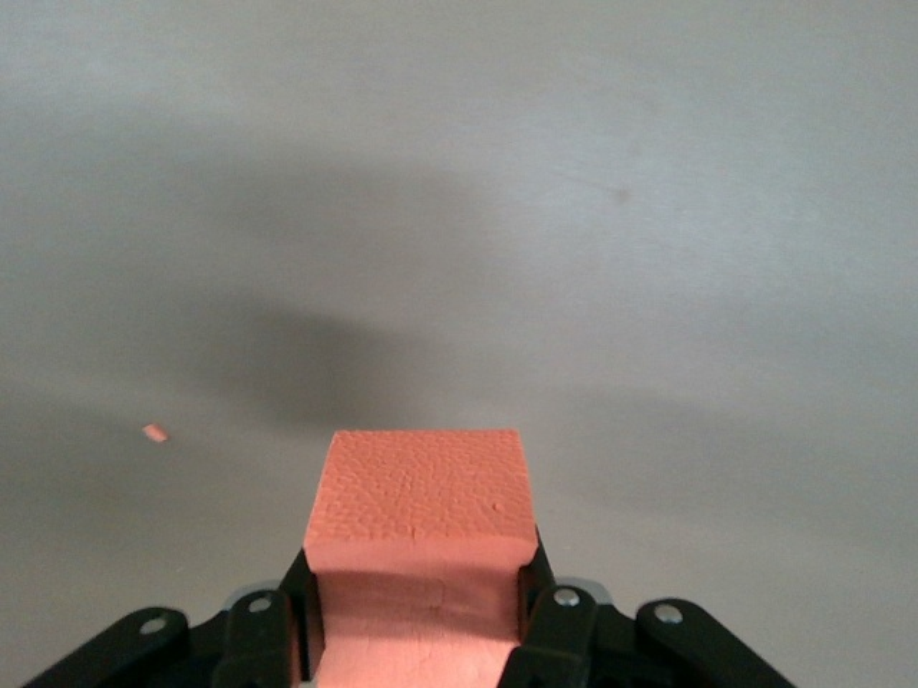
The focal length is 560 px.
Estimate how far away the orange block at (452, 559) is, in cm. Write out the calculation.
Physical size ≈ 5.2 cm
Endpoints: (309, 559), (530, 559)
Size in the image = 530 - 309 = 221 px
Distance = focal length × physical size / size in the image = 560 × 5.2 / 221 = 13.2 cm
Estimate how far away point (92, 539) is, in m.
0.353
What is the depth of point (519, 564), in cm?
13.1
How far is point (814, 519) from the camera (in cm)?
34.6
